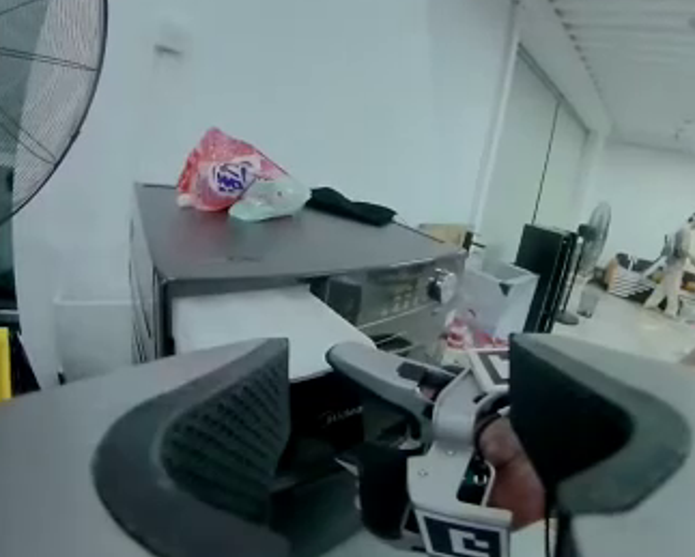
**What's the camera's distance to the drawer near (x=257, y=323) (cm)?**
37.6 cm

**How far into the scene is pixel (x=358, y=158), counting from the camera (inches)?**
54.8 in

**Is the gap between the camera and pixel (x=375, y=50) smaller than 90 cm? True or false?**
false

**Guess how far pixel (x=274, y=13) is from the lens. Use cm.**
88.8 cm

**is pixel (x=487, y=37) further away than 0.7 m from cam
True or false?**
true

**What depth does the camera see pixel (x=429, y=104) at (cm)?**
152.1 cm

